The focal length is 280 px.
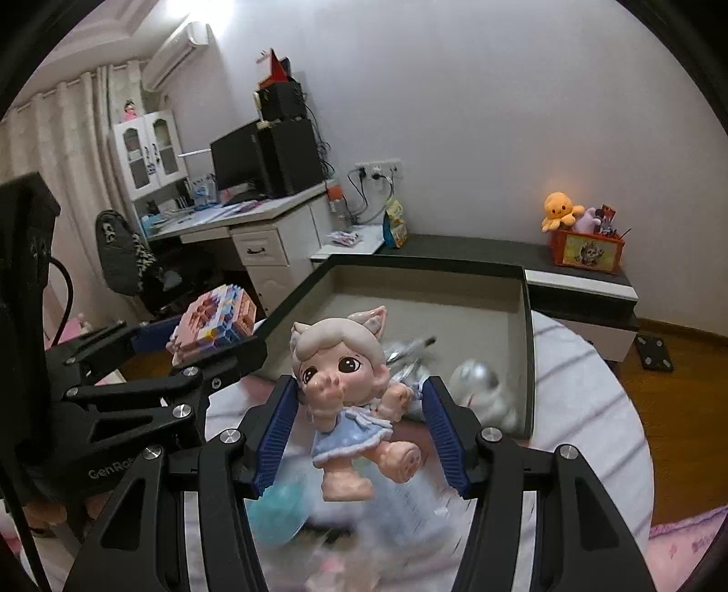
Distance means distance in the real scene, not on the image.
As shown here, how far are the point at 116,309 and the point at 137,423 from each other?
7.960ft

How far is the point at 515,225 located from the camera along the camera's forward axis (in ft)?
3.599

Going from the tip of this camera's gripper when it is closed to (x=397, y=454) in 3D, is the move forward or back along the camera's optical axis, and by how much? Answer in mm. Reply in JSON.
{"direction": "back", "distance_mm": 33}

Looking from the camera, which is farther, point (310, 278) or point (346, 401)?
point (310, 278)

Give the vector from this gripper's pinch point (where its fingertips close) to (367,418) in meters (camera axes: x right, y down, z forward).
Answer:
(0.003, 0.007, -0.019)

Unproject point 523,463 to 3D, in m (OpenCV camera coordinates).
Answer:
(0.044, 0.040, 0.057)

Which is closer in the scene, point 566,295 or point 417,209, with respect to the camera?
point 566,295

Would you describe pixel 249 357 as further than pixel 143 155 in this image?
No

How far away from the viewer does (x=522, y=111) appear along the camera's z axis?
0.779m

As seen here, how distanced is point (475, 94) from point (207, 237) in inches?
56.52

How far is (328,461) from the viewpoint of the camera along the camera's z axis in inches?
3.94

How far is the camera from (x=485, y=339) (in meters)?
0.286

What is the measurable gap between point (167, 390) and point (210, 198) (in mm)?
2194

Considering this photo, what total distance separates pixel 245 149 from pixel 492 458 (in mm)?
1700

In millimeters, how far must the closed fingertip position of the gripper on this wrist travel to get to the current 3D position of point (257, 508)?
139

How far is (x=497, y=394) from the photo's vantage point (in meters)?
0.181

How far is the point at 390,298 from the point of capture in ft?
1.252

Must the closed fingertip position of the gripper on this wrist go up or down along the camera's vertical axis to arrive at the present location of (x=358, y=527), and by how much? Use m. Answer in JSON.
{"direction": "down", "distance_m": 0.118}

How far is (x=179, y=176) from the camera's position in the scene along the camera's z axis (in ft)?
5.814

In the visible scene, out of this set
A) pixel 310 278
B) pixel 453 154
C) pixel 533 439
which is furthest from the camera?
pixel 453 154

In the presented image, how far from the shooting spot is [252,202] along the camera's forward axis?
132.2 centimetres

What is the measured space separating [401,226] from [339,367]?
1.231m

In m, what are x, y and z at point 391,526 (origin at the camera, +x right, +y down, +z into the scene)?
(0.021, 0.132, 0.135)

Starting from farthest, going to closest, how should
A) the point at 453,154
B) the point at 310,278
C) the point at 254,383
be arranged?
the point at 453,154 → the point at 310,278 → the point at 254,383

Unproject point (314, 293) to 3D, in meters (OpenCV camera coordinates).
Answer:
(-0.059, -0.024, 0.375)

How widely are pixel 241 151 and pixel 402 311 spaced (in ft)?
4.938

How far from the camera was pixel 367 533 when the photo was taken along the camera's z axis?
15.3 centimetres
